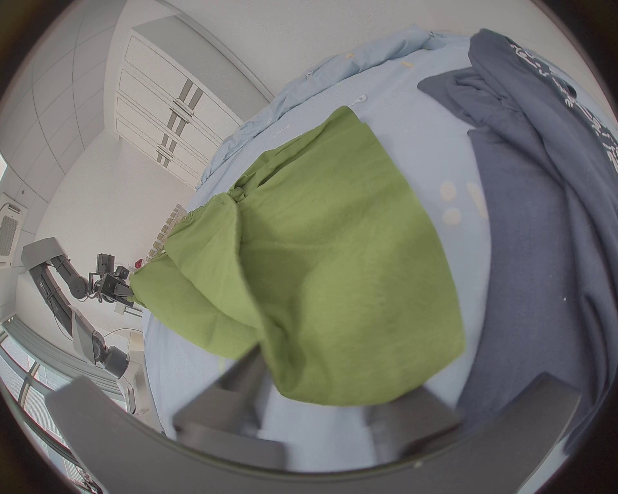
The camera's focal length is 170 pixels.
Between the point at (370, 307) and the point at (378, 196), the one that comes first in depth is the point at (370, 307).
The point at (287, 235) is at a depth of 0.106 meters.
As the crow flies, the point at (196, 358) to the point at (305, 233) is 0.186 meters.
The point at (196, 358) is at a depth of 0.143 meters.
